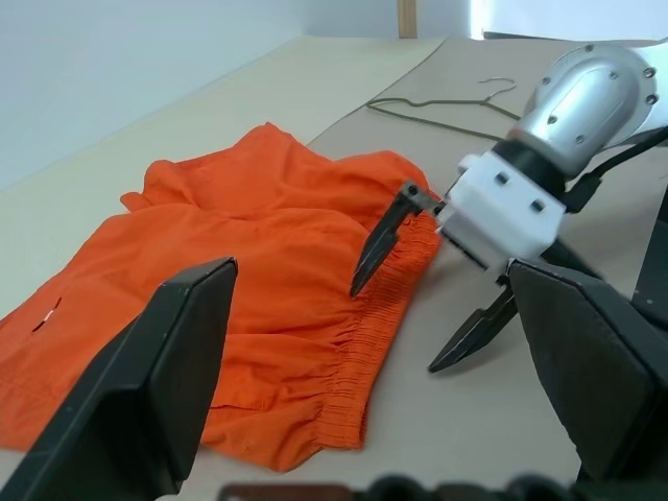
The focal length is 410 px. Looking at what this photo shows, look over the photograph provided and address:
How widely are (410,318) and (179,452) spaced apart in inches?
9.84

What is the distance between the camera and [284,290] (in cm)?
31.3

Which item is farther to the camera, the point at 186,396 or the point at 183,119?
the point at 183,119

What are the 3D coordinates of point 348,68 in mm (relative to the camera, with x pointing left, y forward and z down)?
(-26, 735, -324)

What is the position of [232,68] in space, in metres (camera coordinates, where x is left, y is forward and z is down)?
(0.203, 0.827, -0.365)

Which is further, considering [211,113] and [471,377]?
[211,113]

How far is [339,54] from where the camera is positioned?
794 millimetres

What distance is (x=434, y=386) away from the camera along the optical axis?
265 millimetres

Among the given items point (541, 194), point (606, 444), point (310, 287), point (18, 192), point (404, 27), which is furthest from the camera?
point (404, 27)

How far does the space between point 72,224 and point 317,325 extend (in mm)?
363

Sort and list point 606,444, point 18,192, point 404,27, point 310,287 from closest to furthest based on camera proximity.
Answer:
point 606,444 < point 310,287 < point 18,192 < point 404,27

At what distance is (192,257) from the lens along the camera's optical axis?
358 millimetres

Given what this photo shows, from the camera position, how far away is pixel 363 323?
0.973 ft

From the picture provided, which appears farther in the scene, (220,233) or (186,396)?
(220,233)

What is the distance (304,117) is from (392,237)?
38.1 cm

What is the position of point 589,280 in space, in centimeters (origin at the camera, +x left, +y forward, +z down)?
(-5.0, 8.0, 0.6)

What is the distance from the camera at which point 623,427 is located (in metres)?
0.064

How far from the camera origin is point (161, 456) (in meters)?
0.067

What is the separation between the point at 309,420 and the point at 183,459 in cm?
18.6

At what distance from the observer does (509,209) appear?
0.650 feet

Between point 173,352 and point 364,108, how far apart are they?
1.970 feet

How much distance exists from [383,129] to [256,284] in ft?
1.091

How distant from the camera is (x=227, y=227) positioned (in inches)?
15.12
